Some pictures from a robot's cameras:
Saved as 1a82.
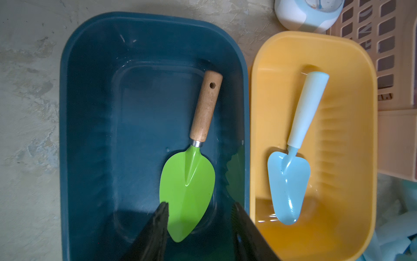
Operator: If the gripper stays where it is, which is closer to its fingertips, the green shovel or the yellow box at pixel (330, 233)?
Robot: the green shovel
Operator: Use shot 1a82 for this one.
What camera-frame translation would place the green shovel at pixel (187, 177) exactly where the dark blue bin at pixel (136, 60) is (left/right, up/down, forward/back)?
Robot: 60 millimeters left / 137 millimeters up / 12 millimeters back
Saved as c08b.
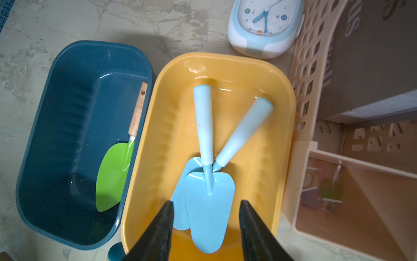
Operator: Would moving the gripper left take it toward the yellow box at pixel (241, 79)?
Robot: nope
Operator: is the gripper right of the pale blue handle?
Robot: nope
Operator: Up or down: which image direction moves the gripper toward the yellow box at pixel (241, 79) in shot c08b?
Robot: up
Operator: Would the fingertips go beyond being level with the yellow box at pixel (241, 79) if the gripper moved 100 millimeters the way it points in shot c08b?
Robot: nope
